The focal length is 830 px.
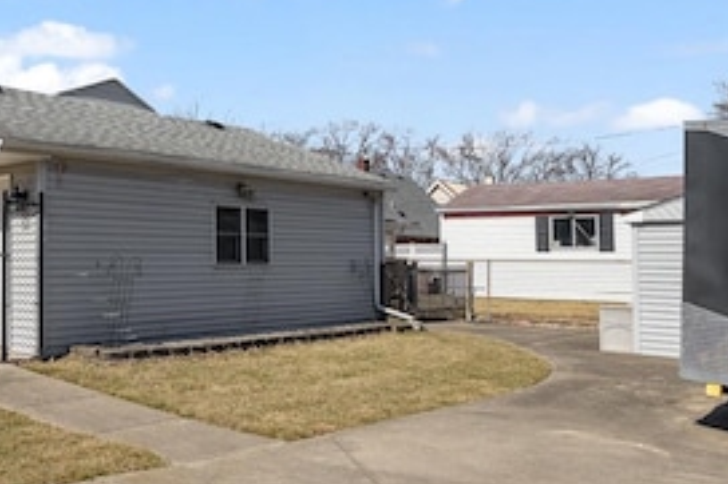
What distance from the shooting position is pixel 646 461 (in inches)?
272

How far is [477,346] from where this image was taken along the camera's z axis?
1483cm

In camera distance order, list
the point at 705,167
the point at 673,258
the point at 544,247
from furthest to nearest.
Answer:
the point at 544,247, the point at 673,258, the point at 705,167

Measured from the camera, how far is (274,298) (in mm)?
14895

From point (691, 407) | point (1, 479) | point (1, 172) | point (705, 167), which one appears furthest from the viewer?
point (1, 172)

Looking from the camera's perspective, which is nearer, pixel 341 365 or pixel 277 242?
pixel 341 365

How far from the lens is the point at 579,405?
30.8 ft

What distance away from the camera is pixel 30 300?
10.5 m

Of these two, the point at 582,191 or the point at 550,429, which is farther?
the point at 582,191

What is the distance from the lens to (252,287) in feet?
47.3

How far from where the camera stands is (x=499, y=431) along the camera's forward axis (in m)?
7.76

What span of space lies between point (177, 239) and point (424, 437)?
6.74 metres

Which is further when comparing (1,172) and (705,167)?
(1,172)

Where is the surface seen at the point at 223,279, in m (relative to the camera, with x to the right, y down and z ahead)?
(-2.39, 0.63, 13.76)

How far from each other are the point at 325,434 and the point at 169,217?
21.2 ft

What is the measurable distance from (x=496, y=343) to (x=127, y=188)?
7303 millimetres

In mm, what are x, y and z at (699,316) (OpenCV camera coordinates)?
(2672, 652, 7486)

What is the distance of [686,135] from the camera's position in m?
7.57

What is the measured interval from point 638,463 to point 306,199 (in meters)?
9.95

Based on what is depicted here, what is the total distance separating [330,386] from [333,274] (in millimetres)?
6738

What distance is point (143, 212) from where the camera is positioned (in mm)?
12285

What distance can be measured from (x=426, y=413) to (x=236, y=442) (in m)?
2.52

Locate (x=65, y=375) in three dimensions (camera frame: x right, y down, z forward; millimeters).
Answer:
(-3587, 1603, 9394)
